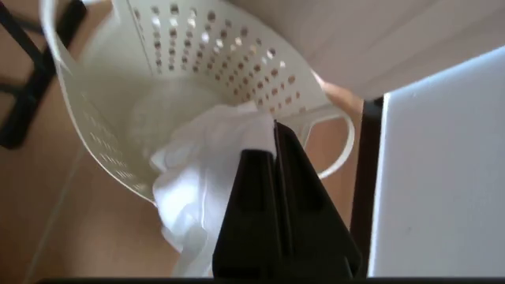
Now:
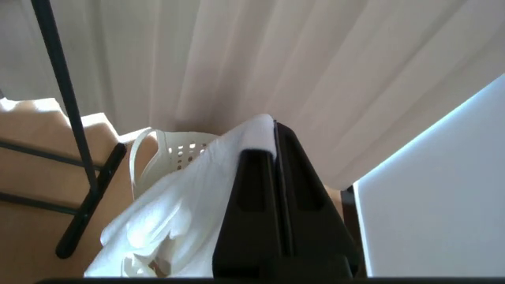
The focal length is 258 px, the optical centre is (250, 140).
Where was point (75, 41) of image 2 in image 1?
out of view
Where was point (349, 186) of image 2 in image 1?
[379, 97]
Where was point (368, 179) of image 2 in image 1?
[405, 91]
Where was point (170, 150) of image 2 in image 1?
[137, 14]
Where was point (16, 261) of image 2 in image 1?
out of view
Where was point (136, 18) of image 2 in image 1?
out of view
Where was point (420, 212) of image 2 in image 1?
[474, 148]
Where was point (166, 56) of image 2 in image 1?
out of view
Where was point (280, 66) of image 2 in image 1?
out of view
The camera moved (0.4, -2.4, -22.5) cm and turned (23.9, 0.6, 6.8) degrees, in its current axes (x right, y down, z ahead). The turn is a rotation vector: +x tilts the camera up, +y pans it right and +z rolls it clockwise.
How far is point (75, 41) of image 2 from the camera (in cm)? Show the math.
In image 1: out of view, so can't triangulate
Depth by eye: about 72.2 cm
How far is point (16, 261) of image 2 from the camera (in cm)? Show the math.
In image 1: out of view, so can't triangulate
Depth by eye: about 66.6 cm
